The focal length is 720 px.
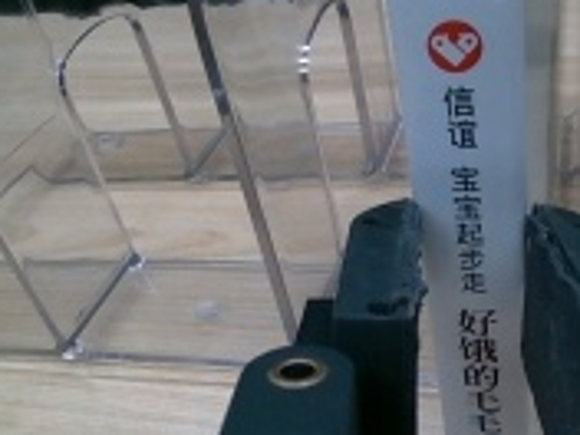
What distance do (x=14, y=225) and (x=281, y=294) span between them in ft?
0.260

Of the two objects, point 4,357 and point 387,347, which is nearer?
point 387,347

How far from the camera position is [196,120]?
30.7 cm

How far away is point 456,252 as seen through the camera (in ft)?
0.329

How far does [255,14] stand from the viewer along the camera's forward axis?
0.173 meters

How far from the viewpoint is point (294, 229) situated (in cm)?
19.4

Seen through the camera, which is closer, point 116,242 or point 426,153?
point 426,153

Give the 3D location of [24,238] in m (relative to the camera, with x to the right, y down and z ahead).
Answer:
(-0.074, 0.006, 0.219)

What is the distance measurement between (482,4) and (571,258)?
3.2 cm

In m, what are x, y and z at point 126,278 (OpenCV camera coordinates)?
(-0.056, 0.022, 0.264)

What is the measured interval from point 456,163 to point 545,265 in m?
0.018

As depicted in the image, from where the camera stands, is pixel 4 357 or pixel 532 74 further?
pixel 4 357

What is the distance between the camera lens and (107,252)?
256 mm

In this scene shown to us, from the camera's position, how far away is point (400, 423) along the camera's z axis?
0.076 meters

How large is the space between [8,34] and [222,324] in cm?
10.5

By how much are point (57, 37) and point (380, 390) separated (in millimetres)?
195

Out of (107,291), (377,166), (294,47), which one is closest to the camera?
(294,47)

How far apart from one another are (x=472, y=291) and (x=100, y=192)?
0.576ft

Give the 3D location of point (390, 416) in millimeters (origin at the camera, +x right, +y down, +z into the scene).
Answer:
(11, 21, 76)

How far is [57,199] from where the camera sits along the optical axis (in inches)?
9.21

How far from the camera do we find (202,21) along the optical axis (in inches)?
5.86

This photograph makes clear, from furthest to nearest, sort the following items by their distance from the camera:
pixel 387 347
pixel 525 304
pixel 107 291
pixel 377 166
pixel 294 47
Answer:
pixel 377 166 > pixel 107 291 > pixel 294 47 > pixel 525 304 > pixel 387 347

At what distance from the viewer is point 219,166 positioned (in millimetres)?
315
